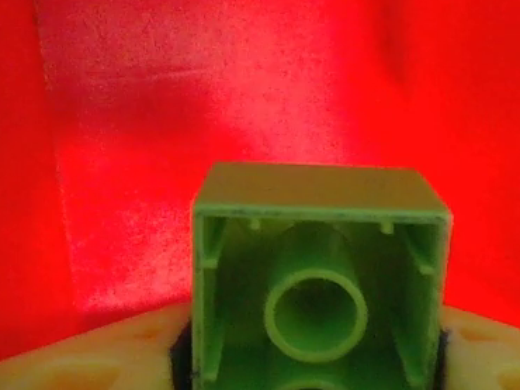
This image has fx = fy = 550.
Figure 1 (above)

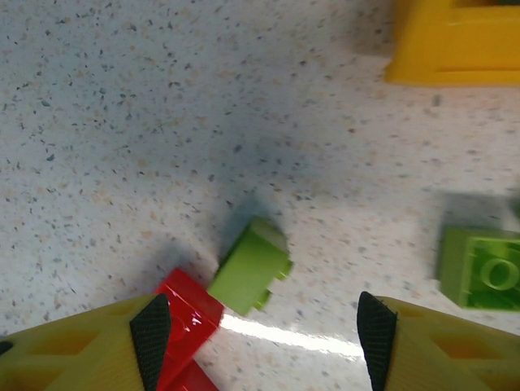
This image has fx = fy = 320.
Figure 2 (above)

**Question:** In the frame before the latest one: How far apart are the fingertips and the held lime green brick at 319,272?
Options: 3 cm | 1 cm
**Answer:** 3 cm

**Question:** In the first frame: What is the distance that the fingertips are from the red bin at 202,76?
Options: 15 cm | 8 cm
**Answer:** 8 cm

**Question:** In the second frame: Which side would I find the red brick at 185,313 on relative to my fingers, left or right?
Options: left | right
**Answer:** left

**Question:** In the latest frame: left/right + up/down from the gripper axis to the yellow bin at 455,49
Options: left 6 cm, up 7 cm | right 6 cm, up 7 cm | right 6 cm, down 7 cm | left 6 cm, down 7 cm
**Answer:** right 6 cm, up 7 cm

